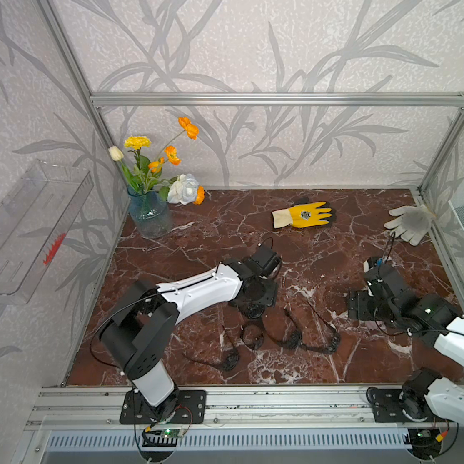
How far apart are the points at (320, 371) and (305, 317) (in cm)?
14.8
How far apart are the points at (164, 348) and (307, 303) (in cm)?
52.5
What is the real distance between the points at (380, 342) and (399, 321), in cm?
32.9
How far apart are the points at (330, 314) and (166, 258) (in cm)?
56.0
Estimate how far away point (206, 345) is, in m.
0.847
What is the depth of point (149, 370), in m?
0.490
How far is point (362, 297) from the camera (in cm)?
70.8
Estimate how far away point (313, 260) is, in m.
1.027
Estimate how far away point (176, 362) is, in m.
0.824
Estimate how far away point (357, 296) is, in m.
0.706
